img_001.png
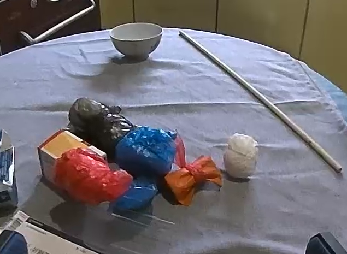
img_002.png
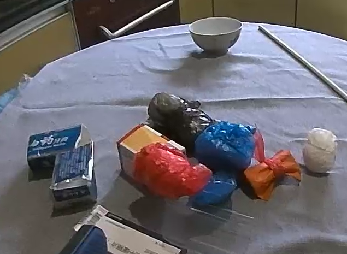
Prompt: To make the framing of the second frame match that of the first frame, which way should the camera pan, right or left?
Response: right

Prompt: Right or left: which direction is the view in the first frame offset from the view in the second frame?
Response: right

